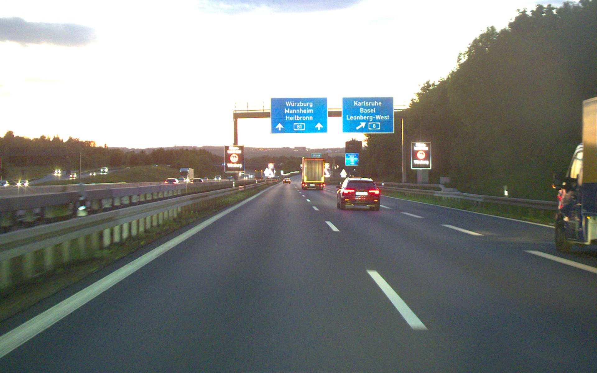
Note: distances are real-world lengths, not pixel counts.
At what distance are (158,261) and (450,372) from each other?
10.1 meters

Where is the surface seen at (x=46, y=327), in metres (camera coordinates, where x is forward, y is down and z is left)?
(10.19, 1.37, 2.40)

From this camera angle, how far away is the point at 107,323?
1062cm

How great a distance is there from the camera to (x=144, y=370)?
811 cm

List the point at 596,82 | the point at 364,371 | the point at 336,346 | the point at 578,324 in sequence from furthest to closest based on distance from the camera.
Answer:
1. the point at 596,82
2. the point at 578,324
3. the point at 336,346
4. the point at 364,371

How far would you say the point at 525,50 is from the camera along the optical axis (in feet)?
232

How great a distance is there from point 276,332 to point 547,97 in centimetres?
5482

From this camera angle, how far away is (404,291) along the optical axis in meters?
13.7

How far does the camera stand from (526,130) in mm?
75586

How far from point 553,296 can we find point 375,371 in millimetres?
5873

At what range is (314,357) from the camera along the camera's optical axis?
8.68m

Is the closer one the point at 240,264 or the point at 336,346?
the point at 336,346

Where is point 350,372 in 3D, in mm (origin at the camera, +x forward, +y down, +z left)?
(8091, 1430, -410)

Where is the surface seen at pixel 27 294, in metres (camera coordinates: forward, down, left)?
(13.07, 1.36, 3.30)

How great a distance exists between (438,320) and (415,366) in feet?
8.52

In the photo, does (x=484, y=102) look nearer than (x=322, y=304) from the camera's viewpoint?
No

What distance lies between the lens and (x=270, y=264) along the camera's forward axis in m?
17.4

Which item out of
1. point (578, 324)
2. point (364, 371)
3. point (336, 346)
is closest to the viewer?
point (364, 371)

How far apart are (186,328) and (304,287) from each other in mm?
3945

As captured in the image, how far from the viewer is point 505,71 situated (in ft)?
235

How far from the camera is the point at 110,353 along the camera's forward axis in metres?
8.82

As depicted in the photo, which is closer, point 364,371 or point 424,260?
point 364,371

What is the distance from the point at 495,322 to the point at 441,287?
3414 mm
